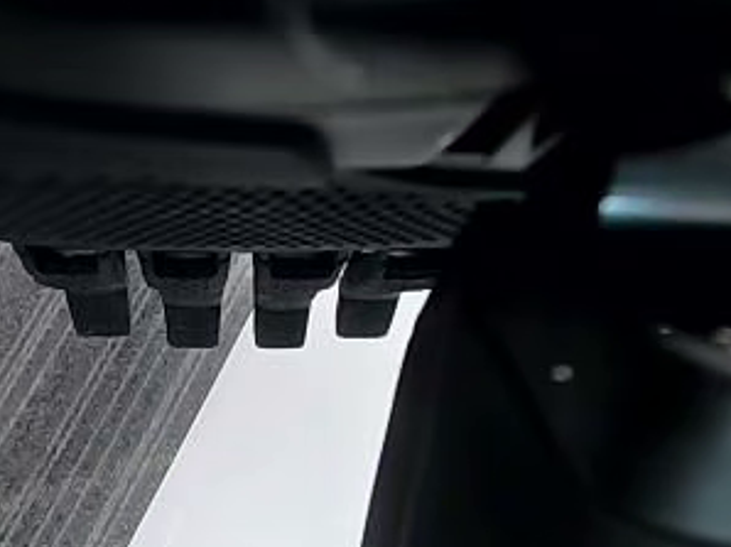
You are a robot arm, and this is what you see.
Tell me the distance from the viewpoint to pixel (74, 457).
Pixel (74, 457) sits about 60cm away.

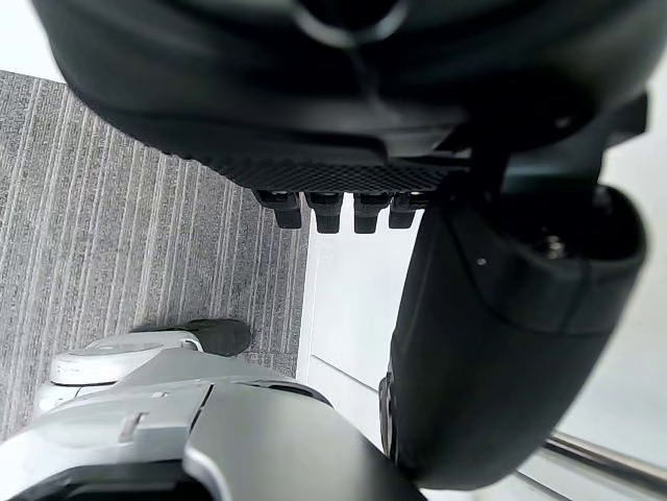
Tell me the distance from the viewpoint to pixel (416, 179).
Pixel (416, 179) sits about 7cm away.

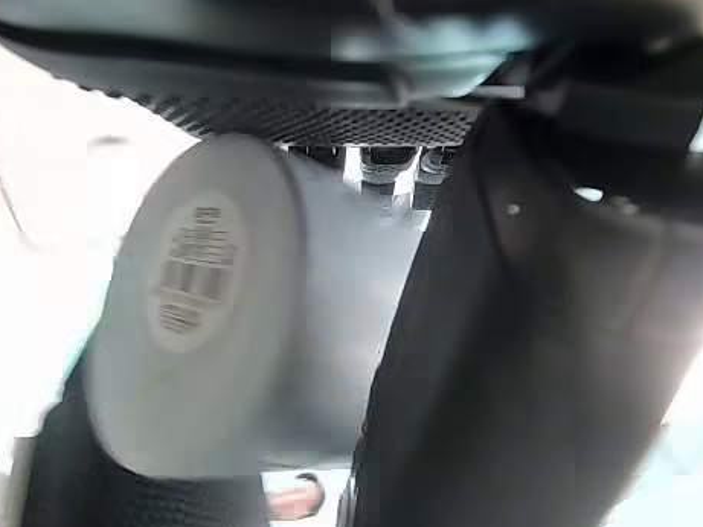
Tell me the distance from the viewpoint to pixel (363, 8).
Pixel (363, 8) sits about 5cm away.

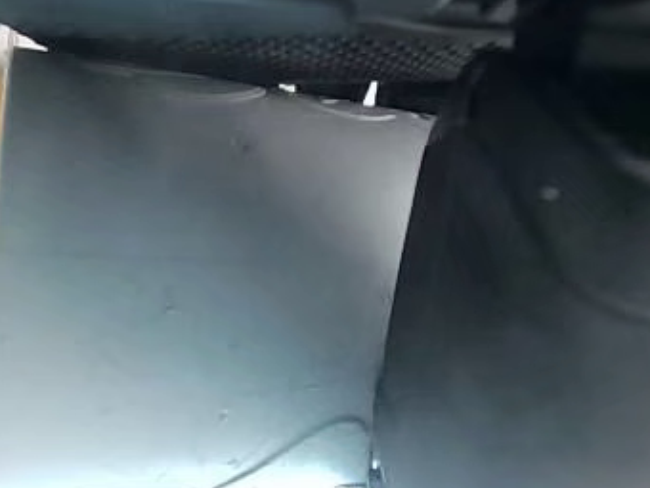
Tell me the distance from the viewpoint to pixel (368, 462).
Pixel (368, 462) sits about 8cm away.

